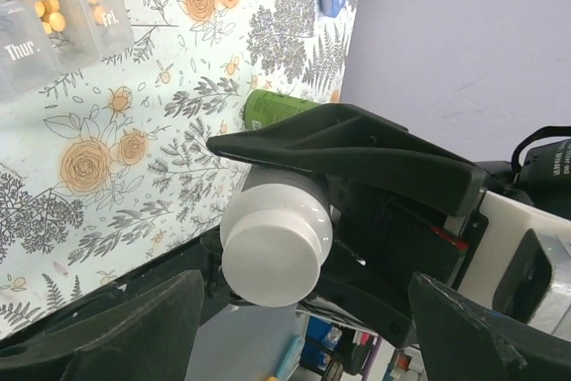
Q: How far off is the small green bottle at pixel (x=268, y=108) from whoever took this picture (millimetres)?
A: 420 mm
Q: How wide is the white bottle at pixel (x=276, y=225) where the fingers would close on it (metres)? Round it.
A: 0.05 m
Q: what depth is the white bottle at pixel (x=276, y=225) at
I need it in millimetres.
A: 144 mm
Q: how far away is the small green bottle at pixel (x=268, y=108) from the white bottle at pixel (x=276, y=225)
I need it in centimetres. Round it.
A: 31 cm
